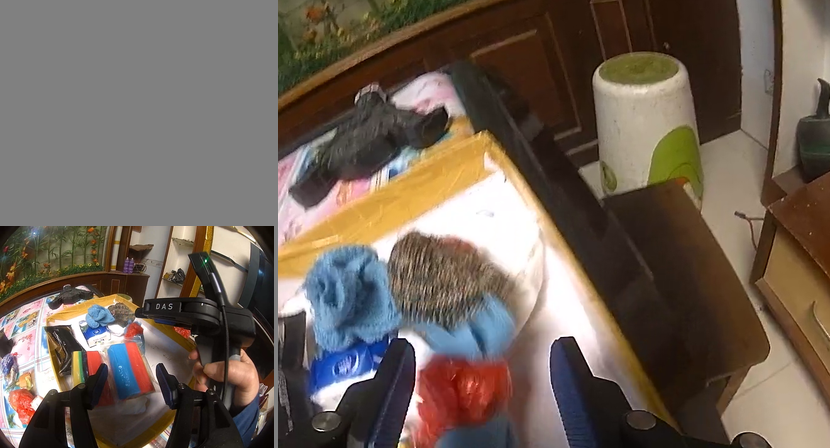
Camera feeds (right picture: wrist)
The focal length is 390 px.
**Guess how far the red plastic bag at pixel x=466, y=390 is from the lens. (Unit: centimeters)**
~12.8 cm

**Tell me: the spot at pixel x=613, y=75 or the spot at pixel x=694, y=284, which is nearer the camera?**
The spot at pixel x=694, y=284

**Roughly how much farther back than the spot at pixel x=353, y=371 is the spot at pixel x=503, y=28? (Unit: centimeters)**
~94.9 cm

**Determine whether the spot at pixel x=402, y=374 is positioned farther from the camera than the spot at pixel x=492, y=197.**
No

